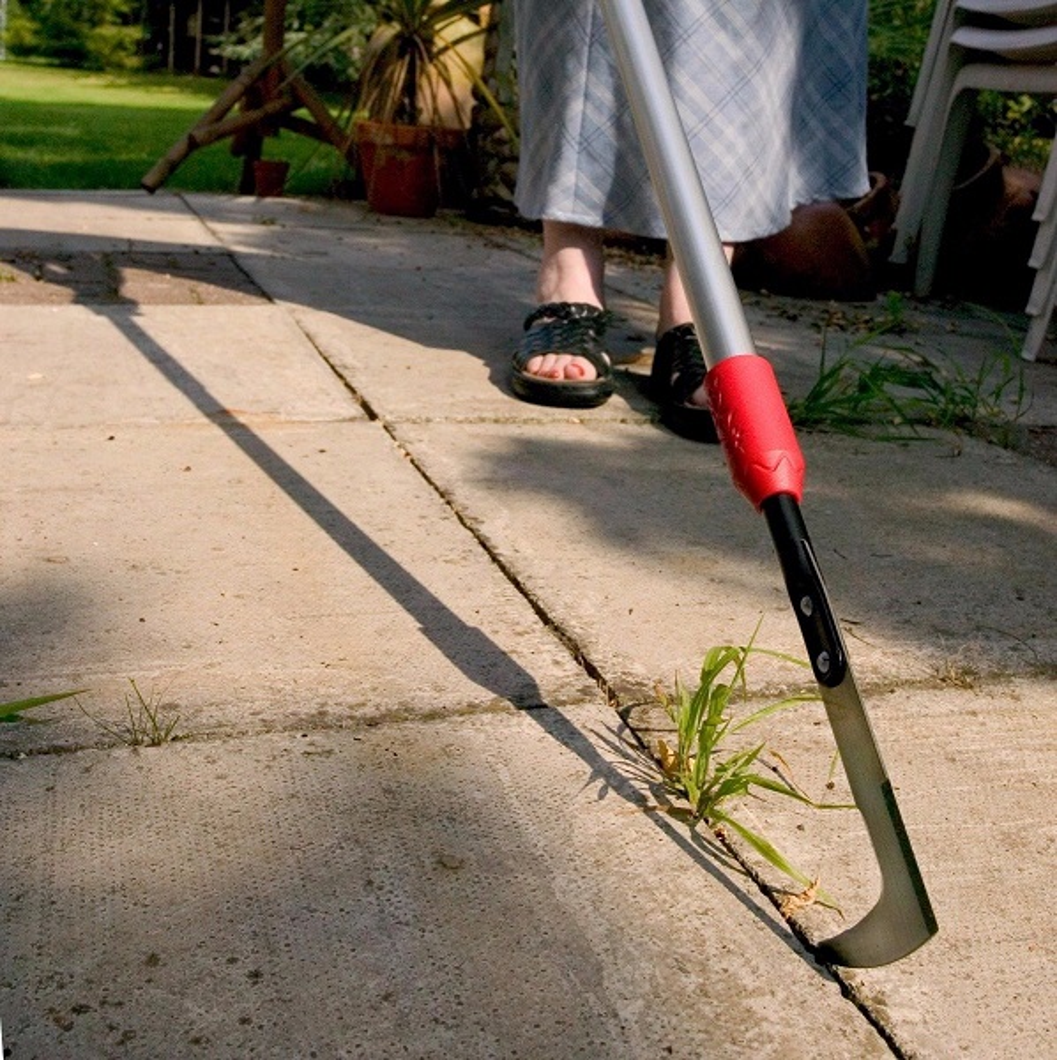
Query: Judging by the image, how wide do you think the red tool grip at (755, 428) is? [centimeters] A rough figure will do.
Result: 5 centimeters.
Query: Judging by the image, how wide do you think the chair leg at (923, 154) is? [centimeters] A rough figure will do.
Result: 4 centimeters.
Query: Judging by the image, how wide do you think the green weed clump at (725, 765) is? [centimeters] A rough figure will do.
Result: 12 centimeters.
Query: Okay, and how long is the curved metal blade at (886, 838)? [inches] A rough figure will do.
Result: 7 inches.
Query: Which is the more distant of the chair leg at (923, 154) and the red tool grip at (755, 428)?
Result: The chair leg.
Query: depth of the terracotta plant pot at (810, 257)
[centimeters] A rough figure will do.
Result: 339 centimeters.
